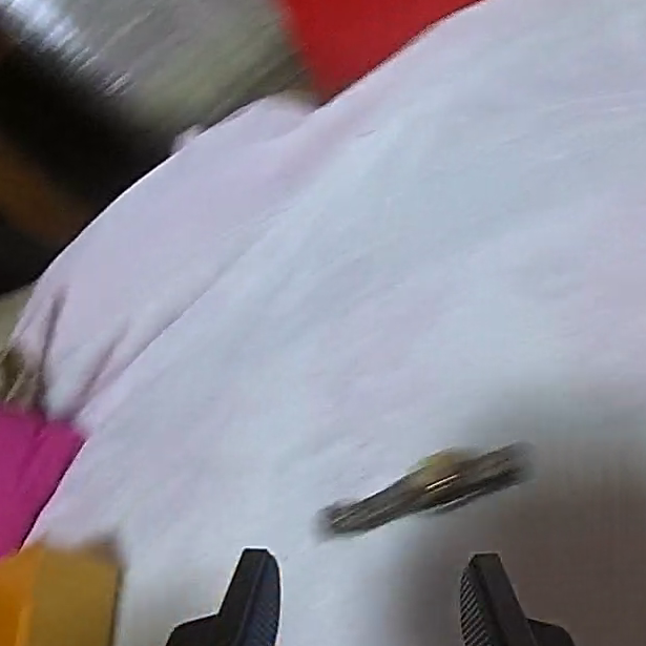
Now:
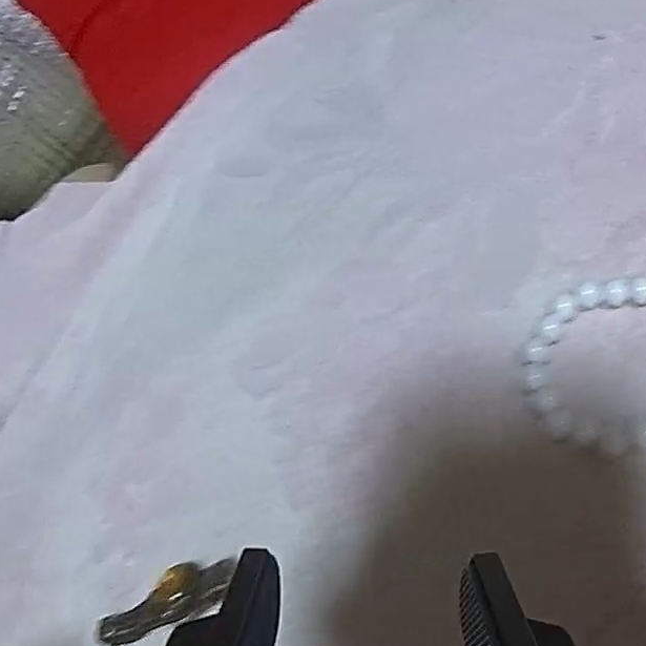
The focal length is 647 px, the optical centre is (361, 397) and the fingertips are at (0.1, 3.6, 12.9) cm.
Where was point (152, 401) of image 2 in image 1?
[397, 302]
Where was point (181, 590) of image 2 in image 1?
[441, 478]
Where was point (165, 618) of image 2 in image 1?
[419, 504]
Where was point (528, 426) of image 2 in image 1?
out of view
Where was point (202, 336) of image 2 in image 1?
[458, 247]
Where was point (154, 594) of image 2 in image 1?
[403, 481]
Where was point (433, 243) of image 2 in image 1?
out of view
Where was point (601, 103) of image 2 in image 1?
out of view
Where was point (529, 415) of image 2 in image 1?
out of view
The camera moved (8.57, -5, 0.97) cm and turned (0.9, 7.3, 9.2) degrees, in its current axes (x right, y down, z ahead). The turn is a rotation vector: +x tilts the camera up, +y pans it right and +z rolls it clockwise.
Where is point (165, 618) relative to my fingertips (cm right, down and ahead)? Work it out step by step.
Match in image 1: (419, 504)
Lens distortion: too large to triangulate
Depth by eye: about 27.4 cm
Right of the camera: about -9.0 cm
Down from the camera: about 10.1 cm
Offset = (right, down, depth) - fingertips = (-9.0, 10.1, 27.4) - (0.1, 3.6, 12.9) = (-9.1, 6.5, 14.5) cm
Would closing now pinch that exact spot? no
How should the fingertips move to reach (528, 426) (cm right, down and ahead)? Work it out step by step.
Match in image 1: out of view, so can't triangulate
Depth by eye: about 20.2 cm
Right of the camera = (x - centre x) * depth / focal length = (528 - 361) * 20.2 / 647 = 5.2 cm
Down from the camera = (y - centre y) * depth / focal length = (426 - 397) * 20.2 / 647 = 0.9 cm
Offset = (right, down, depth) - fingertips = (5.2, 0.9, 20.2) - (0.1, 3.6, 12.9) = (5.1, -2.7, 7.3) cm
Would closing now pinch that exact spot? no
